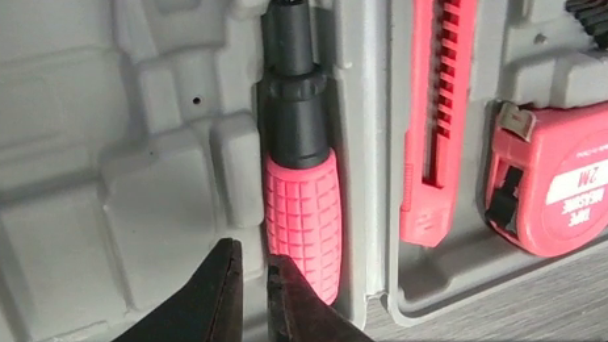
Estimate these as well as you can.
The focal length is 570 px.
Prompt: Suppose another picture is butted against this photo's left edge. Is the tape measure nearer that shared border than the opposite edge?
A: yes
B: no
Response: B

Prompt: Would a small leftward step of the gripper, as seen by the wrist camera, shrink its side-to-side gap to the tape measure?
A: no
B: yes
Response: A

